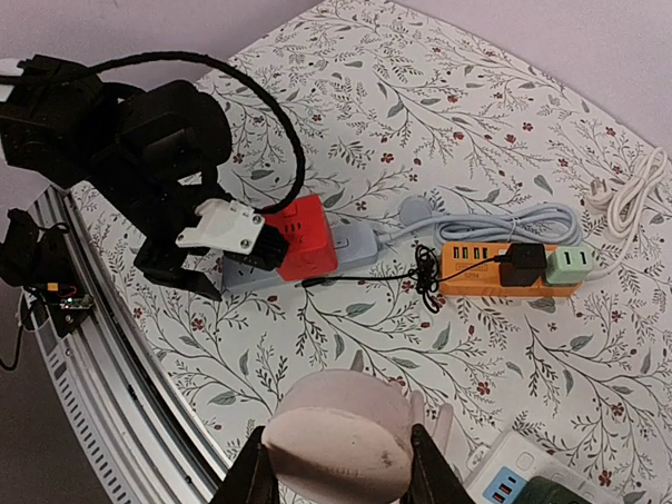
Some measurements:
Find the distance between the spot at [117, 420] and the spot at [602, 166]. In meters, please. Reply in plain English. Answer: In the real scene, the spot at [117, 420] and the spot at [602, 166] are separated by 0.714 meters, point to point.
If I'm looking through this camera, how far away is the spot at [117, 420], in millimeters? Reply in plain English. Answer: Looking through the camera, the spot at [117, 420] is about 377 millimeters away.
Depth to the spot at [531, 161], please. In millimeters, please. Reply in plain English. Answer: From where the picture was taken, the spot at [531, 161] is about 446 millimeters away.
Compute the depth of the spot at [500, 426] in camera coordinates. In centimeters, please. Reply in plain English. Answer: From the viewpoint of this photo, the spot at [500, 426] is 32.6 centimeters away.
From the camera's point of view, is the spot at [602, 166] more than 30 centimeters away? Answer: yes
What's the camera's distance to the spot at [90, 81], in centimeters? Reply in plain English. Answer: The camera sees the spot at [90, 81] at a depth of 22.0 centimeters.
